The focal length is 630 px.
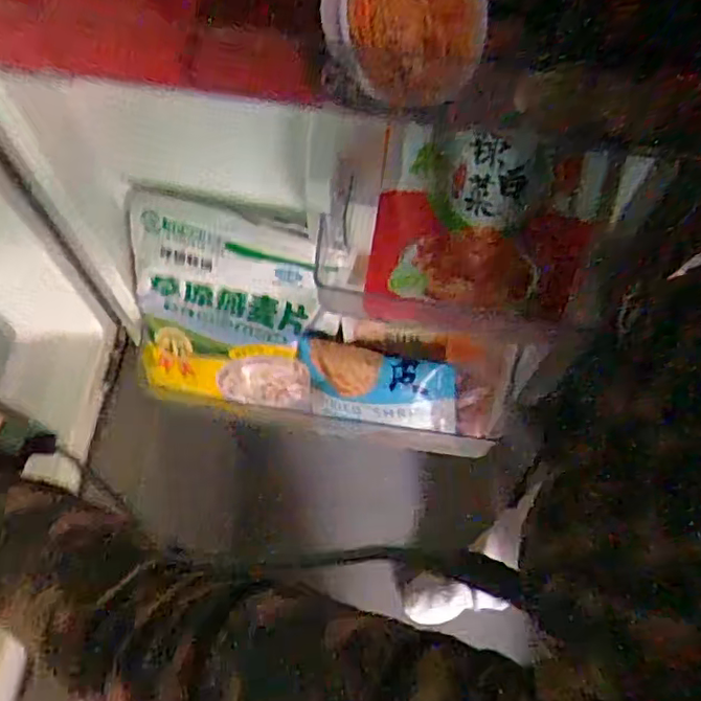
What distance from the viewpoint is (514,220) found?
39.9cm

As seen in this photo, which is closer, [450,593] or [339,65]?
[339,65]

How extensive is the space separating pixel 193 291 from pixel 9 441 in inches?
8.13

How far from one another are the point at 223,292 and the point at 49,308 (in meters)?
0.279

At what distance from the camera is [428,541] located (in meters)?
1.133

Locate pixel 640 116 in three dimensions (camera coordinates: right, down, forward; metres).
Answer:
(0.161, -0.130, 0.349)

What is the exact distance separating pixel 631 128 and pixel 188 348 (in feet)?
1.340

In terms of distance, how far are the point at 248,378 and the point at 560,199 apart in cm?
34.2

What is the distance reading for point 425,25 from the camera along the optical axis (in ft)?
0.757

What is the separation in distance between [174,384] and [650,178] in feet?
1.476

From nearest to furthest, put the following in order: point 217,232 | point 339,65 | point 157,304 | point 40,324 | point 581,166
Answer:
1. point 339,65
2. point 581,166
3. point 217,232
4. point 157,304
5. point 40,324

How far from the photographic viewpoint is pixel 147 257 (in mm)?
552

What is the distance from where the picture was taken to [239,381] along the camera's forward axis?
61.4 centimetres

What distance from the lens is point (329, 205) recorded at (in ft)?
1.431

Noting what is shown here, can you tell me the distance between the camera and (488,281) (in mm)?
426

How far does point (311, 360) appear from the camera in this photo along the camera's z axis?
25.32 inches

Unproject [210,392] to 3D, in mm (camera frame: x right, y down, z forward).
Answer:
(-138, 42, 621)

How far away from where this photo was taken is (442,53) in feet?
0.796

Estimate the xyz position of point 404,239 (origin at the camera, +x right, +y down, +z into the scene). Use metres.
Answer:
(0.036, -0.074, 0.416)

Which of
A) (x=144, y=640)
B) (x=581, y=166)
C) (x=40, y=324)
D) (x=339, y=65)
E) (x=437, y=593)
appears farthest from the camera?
(x=437, y=593)

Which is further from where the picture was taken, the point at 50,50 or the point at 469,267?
the point at 469,267

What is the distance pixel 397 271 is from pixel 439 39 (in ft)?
0.658

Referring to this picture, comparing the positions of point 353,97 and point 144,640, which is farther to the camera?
point 144,640
